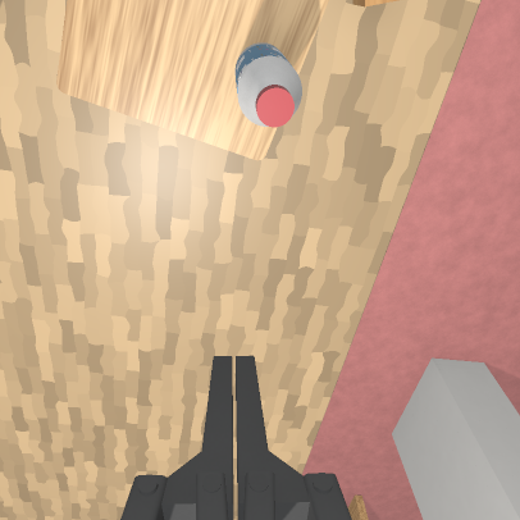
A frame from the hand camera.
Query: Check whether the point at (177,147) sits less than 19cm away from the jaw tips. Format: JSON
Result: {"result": false}
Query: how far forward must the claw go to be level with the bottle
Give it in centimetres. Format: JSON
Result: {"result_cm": 27.7}
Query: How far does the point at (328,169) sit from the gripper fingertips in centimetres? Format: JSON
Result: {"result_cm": 44.9}
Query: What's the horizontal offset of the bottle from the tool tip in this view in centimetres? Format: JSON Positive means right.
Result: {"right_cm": 2.8}
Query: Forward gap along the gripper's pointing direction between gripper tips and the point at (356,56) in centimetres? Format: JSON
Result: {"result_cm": 42.3}
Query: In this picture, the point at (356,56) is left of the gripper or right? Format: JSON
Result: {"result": "right"}
